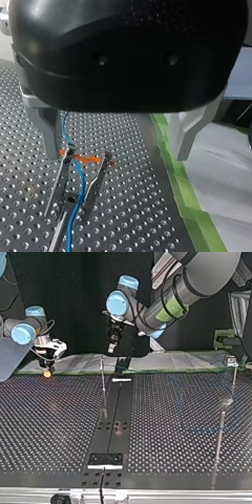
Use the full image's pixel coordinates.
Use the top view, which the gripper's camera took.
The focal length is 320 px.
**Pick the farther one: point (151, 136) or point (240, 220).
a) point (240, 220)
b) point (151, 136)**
b

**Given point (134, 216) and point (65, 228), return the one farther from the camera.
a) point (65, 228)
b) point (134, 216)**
b

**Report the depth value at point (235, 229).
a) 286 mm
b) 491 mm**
b

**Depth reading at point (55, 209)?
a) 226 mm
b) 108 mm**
a

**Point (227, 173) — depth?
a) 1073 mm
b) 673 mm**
b

